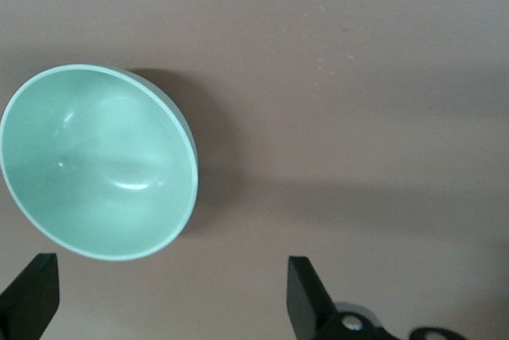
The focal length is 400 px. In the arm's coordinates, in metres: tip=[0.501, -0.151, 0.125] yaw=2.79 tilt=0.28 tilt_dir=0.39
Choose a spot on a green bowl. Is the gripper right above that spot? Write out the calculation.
Green bowl: pixel (96, 147)
Going straight down, the gripper lands at: (223, 149)
Gap right in the picture ≈ -0.098 m
Gap up in the picture ≈ -0.003 m
Picture right, in the arm's axes = (cos(yaw), sin(yaw)) = (cos(2.79), sin(2.79)) = (-0.939, 0.344)
Picture up, in the arm's axes = (-sin(yaw), cos(yaw)) = (-0.344, -0.939)
Move = gap right × picture right + gap up × picture up = -0.098 × (-0.939, 0.344) + (-0.003) × (-0.344, -0.939) = (0.093, -0.031) m
Target = tip + move = (0.501, -0.151) + (0.093, -0.031) = (0.594, -0.182) m
Distance to move = √(0.093² + (-0.031)²) = 0.098 m
Lined up (within 0.02 m)? 0.098 ≥ 0.02, so no
